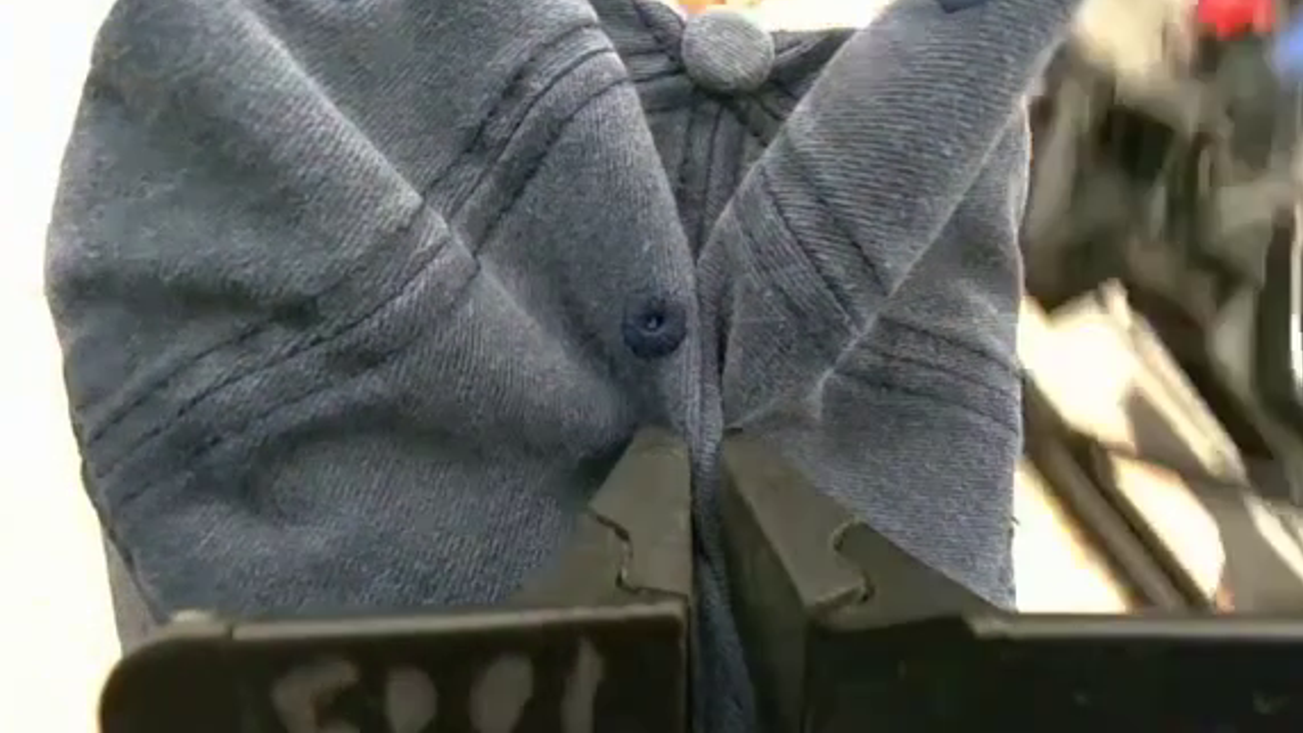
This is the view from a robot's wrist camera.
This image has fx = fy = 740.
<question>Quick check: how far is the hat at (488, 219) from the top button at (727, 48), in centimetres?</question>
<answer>5.3 centimetres</answer>
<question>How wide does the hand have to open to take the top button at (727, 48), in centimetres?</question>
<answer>1.6 centimetres</answer>
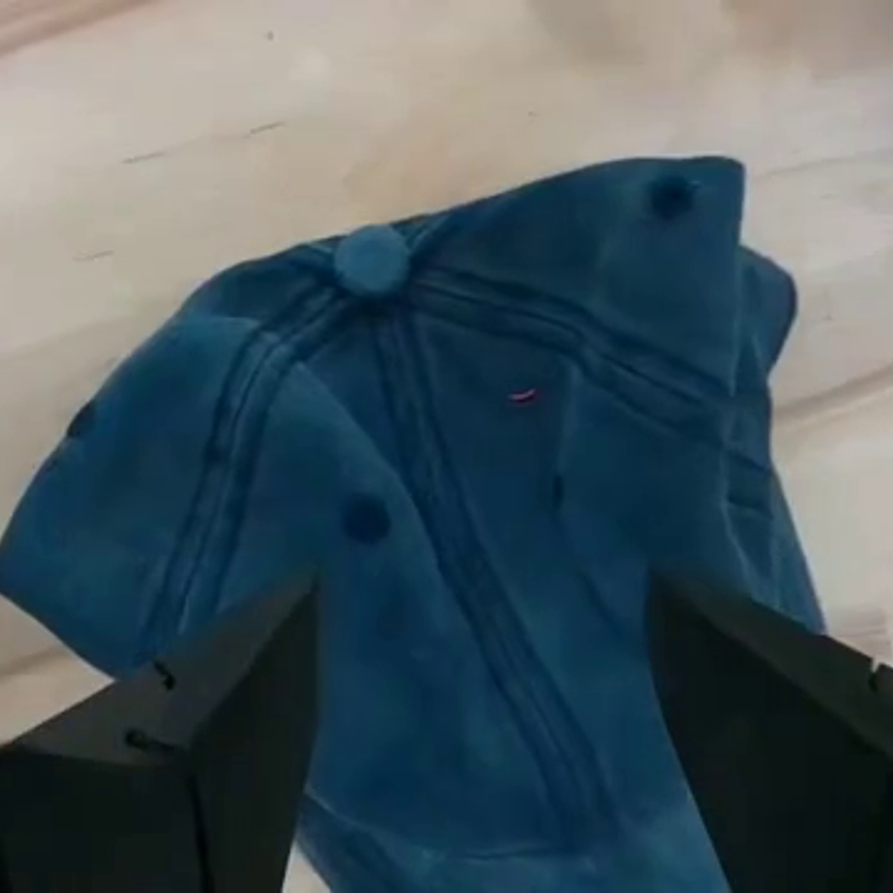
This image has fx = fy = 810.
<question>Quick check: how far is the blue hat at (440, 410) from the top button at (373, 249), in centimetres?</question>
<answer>4.1 centimetres</answer>
